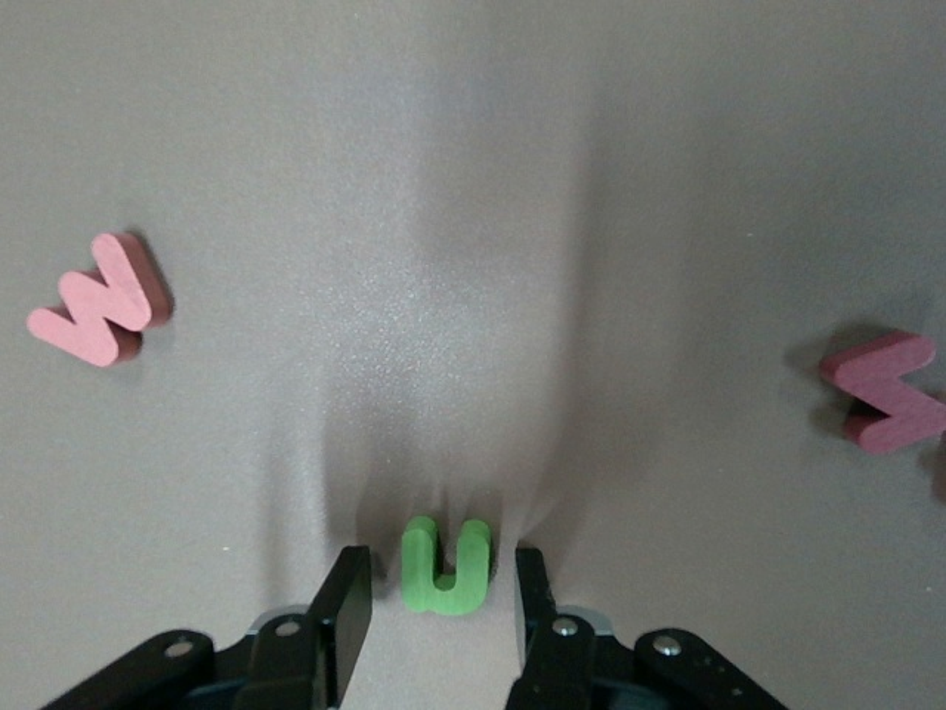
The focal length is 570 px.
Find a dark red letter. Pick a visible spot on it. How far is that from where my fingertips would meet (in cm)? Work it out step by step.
Where the fingertips would meet: pixel (441, 578), depth ≈ 16.4 cm
Dark red letter: pixel (886, 392), depth ≈ 13.1 cm
Forward = object depth - fingertip depth = 13.1 - 16.4 = -3.3 cm
Right of the fingertips ≈ 10.5 cm
Down from the fingertips ≈ -5.5 cm
Distance = sqrt(forward^2 + right^2 + down^2) = sqrt((-3.3)^2 + 10.5^2 + (-5.5)^2) = 12.3 cm
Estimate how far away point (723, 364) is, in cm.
14.0
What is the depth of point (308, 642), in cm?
11.1
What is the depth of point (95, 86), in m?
0.143
